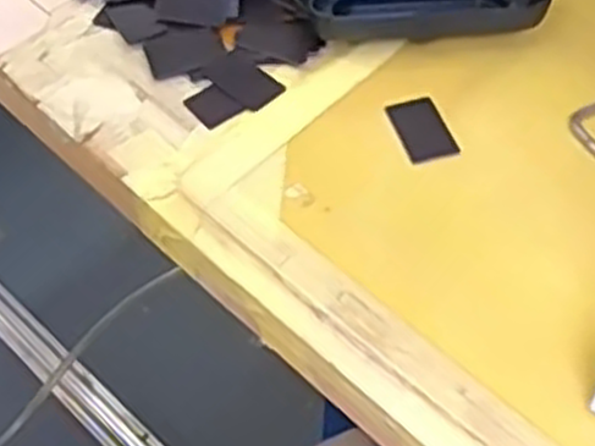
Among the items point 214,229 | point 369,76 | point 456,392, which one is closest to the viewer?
point 456,392

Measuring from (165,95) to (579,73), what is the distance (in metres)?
0.192

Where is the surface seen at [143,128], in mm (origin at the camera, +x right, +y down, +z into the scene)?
(-71, -43, 431)

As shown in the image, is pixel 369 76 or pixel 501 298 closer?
pixel 501 298

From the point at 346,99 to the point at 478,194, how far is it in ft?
0.247

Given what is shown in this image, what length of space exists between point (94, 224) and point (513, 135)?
1.053 metres

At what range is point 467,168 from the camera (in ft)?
1.336

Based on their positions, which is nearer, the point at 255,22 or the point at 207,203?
the point at 207,203

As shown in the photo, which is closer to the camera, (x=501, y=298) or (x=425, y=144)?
(x=501, y=298)

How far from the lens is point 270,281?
0.373m

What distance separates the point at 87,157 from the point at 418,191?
150 mm

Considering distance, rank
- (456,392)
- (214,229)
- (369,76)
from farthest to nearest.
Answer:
(369,76) > (214,229) > (456,392)

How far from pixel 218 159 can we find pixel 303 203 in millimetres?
44

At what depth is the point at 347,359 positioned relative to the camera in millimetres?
360

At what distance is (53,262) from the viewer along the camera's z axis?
139.8 cm

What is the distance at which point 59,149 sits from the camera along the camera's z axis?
0.432 meters

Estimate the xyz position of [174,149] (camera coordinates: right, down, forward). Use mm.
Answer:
(-55, -33, 419)

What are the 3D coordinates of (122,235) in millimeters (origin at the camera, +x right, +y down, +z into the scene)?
(-260, 18, 1397)

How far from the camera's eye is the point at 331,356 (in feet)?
1.190

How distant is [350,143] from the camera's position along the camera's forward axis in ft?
1.351

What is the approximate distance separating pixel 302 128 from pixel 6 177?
1083mm

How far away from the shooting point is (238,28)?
18.11 inches

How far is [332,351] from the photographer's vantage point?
0.363 metres
